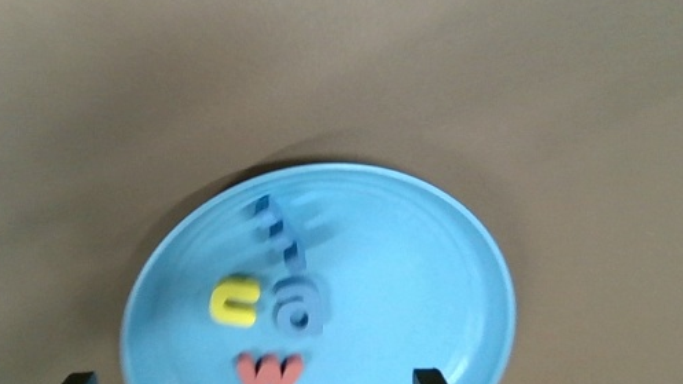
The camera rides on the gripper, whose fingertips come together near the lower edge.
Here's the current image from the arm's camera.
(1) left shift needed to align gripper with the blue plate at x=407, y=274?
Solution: No
